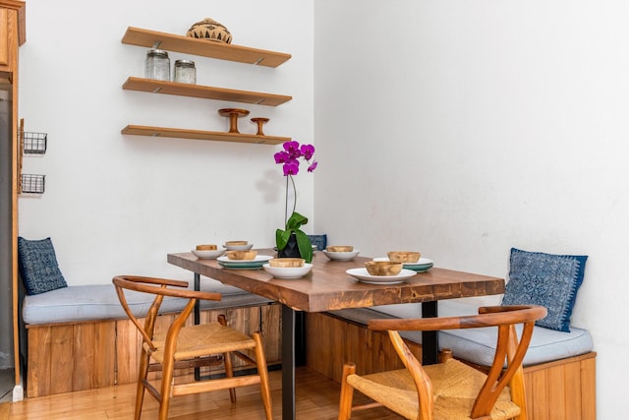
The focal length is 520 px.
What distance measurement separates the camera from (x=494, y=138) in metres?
2.70

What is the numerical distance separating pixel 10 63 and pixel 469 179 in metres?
2.51

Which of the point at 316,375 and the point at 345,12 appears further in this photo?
the point at 345,12

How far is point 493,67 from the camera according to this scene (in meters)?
2.71

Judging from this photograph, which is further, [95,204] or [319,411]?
[95,204]

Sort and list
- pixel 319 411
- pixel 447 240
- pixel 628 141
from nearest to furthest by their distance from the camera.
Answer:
pixel 628 141
pixel 319 411
pixel 447 240

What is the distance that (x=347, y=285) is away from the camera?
5.43 feet

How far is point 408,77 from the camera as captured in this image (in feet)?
10.9

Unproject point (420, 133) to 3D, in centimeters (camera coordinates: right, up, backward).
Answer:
(66, 48, -321)

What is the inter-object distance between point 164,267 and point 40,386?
1.20 meters

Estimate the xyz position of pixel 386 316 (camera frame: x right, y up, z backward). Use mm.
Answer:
(360, -529, -2584)

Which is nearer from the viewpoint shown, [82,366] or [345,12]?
[82,366]

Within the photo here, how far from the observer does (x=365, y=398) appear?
2.70m

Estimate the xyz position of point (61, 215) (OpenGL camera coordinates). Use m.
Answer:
(-1.67, -0.04, -3.43)

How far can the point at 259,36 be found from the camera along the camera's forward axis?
4.18 meters

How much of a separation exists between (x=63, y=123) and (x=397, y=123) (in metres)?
2.21

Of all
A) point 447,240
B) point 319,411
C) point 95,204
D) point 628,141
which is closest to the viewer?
point 628,141

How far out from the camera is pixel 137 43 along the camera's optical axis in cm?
361

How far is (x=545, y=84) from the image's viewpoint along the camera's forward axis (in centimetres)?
243

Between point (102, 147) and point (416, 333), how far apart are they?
2497 mm

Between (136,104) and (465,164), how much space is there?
90.8 inches

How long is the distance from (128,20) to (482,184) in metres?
2.68

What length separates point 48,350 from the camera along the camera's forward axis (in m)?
2.78
